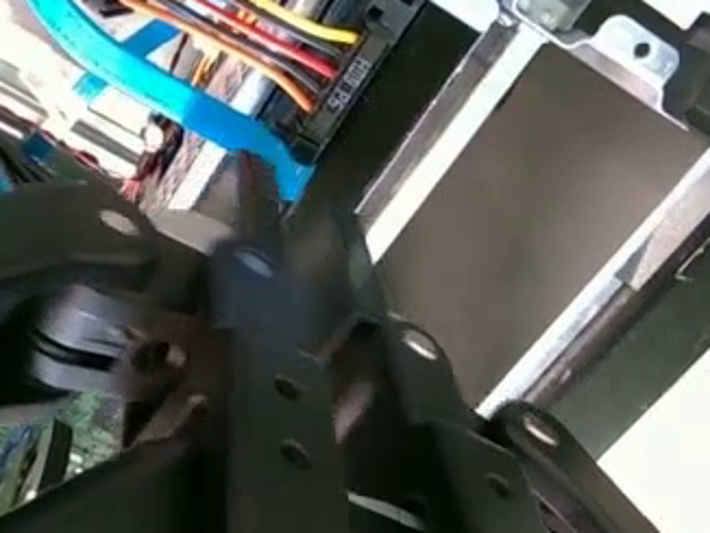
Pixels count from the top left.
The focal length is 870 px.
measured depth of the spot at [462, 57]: 17.2 cm
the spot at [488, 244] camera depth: 27.4 cm
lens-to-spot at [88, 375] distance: 11.1 cm
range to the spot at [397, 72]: 17.1 cm
